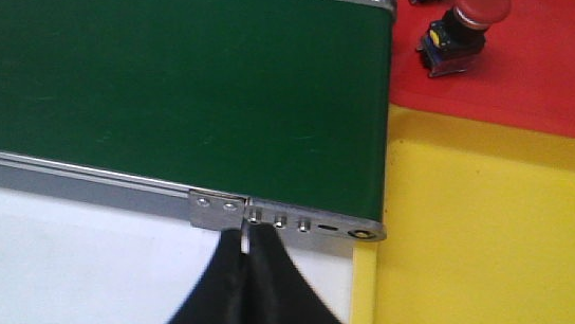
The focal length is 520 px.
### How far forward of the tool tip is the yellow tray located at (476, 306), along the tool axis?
About 7.1 in along the axis.

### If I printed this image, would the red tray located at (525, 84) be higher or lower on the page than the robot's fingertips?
In the image, the red tray located at (525, 84) appears higher than the robot's fingertips.

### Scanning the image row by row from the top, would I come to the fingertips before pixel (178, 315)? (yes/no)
Yes.

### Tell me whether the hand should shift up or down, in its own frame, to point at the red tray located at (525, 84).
To aim directly at the red tray located at (525, 84), the end effector must shift, in its own frame, down.

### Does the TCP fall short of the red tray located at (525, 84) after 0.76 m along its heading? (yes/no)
no

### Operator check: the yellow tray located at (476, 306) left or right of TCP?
For the yellow tray located at (476, 306), it's right.

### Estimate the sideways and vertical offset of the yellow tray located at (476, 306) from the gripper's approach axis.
The gripper should go 5.8 in to the right and 6.2 in down.

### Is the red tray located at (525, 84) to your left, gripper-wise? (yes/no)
no

